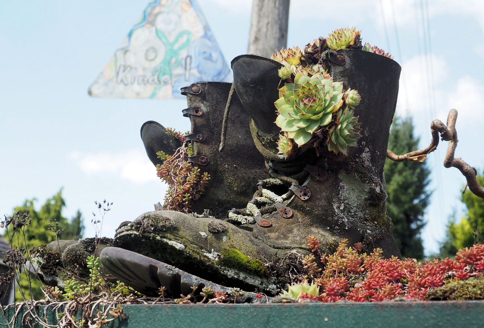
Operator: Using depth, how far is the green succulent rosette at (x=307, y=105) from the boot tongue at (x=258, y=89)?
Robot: Roughly 6.6cm.
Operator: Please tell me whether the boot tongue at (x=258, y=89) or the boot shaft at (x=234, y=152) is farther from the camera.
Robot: The boot shaft.
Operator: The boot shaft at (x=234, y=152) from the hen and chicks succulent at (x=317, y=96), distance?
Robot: Roughly 18.6cm.
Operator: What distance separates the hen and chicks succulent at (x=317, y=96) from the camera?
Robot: Roughly 63.9cm.
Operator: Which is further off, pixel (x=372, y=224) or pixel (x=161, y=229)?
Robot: Pixel (x=372, y=224).
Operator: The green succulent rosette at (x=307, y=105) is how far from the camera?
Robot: Roughly 64.0cm.
